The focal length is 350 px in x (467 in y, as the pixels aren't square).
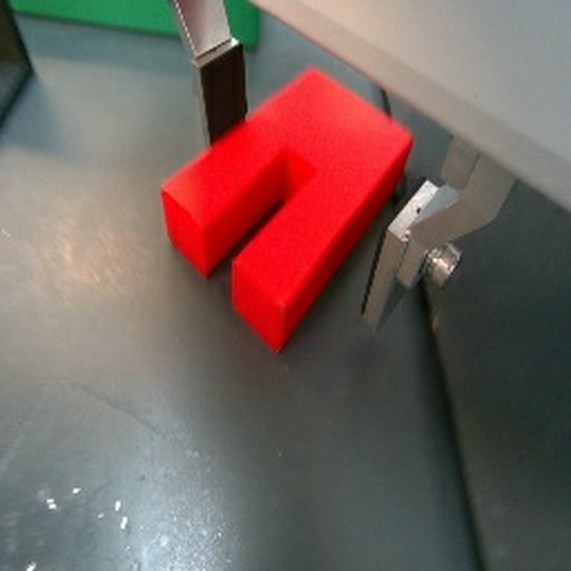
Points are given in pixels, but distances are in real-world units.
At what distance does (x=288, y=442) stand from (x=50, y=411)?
0.08 m

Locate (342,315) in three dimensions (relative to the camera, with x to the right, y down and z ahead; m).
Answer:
(0.026, 0.009, 0.144)

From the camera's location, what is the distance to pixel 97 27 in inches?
8.94

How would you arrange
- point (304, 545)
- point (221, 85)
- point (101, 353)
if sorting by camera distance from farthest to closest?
1. point (221, 85)
2. point (101, 353)
3. point (304, 545)

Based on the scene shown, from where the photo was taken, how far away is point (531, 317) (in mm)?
113

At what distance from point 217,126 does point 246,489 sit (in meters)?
0.12

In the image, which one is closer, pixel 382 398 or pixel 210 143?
pixel 382 398

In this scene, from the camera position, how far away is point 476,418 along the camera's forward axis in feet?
0.38

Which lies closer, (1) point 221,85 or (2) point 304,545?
(2) point 304,545

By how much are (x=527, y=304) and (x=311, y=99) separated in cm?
11.4

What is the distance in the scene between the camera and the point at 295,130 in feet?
0.52

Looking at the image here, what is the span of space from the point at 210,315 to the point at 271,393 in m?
0.03

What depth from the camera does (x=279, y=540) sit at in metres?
0.11

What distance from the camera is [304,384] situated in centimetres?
13.0

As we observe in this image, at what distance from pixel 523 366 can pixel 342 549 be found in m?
0.07

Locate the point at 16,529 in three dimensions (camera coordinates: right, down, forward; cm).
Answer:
(-7.7, 5.4, 10.2)

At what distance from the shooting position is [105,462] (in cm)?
11.2

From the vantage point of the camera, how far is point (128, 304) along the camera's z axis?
0.14 metres

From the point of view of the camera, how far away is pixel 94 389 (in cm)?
12.2

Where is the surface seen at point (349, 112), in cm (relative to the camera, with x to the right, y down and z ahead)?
(3.4, -6.3, 16.8)

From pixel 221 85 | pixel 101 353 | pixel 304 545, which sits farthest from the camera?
pixel 221 85

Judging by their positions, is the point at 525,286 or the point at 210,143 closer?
the point at 525,286

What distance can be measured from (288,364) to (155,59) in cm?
17.4
